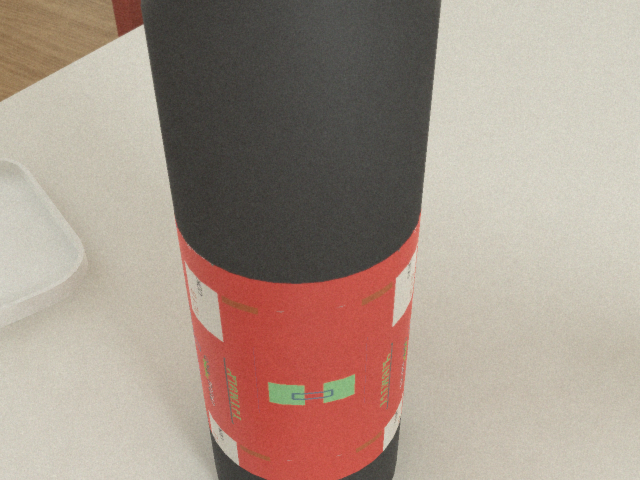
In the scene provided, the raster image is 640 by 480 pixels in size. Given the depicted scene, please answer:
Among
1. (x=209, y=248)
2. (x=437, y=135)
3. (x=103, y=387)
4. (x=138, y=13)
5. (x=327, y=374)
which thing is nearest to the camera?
(x=209, y=248)

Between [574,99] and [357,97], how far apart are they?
0.46m

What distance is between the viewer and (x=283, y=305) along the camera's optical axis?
0.859ft

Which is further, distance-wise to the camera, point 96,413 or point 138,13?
point 138,13

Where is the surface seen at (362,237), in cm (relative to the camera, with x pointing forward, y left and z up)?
(25.0, -1.3, 0.1)

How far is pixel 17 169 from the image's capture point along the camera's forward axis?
553 mm

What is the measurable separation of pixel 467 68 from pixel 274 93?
0.49 m

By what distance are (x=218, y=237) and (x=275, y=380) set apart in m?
0.07

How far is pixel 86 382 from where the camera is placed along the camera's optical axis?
1.386 ft

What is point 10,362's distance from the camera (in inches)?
17.05

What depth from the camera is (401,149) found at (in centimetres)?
23.9

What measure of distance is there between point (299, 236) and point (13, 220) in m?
0.34

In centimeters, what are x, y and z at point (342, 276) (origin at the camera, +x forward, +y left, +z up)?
(25.7, -0.7, -1.2)

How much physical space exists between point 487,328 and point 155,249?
0.681ft

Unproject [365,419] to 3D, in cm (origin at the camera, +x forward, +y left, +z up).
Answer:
(31.5, -1.8, -7.0)

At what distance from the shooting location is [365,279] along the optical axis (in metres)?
0.26

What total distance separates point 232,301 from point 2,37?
246.7 centimetres

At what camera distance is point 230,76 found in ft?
0.69

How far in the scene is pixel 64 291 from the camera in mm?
467

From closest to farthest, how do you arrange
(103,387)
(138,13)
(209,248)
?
(209,248)
(103,387)
(138,13)

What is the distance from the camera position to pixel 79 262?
475 millimetres

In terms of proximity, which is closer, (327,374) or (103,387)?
(327,374)

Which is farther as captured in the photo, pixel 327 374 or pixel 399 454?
pixel 399 454
